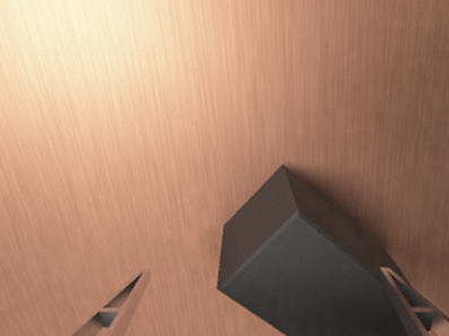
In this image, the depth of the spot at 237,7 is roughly 0.163 m.
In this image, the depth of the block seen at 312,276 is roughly 0.143 m.
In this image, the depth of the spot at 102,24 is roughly 0.170 m.
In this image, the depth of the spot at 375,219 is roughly 0.197 m.
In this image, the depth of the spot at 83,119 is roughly 0.186 m.
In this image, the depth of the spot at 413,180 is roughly 0.187 m.
